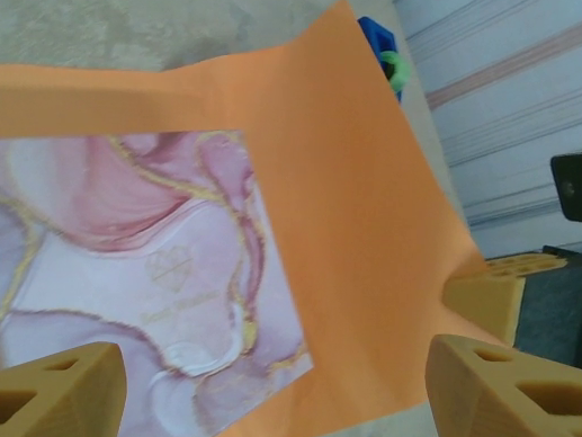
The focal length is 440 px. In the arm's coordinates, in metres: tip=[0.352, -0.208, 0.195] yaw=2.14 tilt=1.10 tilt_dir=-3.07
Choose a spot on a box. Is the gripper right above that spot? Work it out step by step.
Box: pixel (126, 244)
Going straight down, the gripper lands at: (16, 380)
Gap right in the picture ≈ 0.014 m
Gap up in the picture ≈ 0.055 m
Picture right, in the arm's axes = (cos(yaw), sin(yaw)) = (cos(2.14), sin(2.14)) = (-0.539, 0.842)
Picture up, in the arm's axes = (-sin(yaw), cos(yaw)) = (-0.842, -0.539)
Move = gap right × picture right + gap up × picture up = 0.014 × (-0.539, 0.842) + 0.055 × (-0.842, -0.539) = (-0.054, -0.018) m
Target = tip + move = (0.352, -0.208) + (-0.054, -0.018) = (0.298, -0.226) m
Length of the move = √((-0.054)² + (-0.018)²) = 0.057 m
Lined up (within 0.02 m)? 0.057 ≥ 0.02, so no
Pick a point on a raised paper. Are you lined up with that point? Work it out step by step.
Raised paper: pixel (363, 177)
Going straight down, the gripper lands at: (16, 380)
Gap right in the picture ≈ 0.150 m
Gap up in the picture ≈ 0.125 m
Picture right, in the arm's axes = (cos(yaw), sin(yaw)) = (cos(2.14), sin(2.14)) = (-0.539, 0.842)
Picture up, in the arm's axes = (-sin(yaw), cos(yaw)) = (-0.842, -0.539)
Move = gap right × picture right + gap up × picture up = 0.150 × (-0.539, 0.842) + 0.125 × (-0.842, -0.539) = (-0.186, 0.059) m
Target = tip + move = (0.352, -0.208) + (-0.186, 0.059) = (0.166, -0.149) m
Length of the move = √((-0.186)² + 0.059²) = 0.195 m
Lined up (within 0.02 m)? 0.195 ≥ 0.02, so no
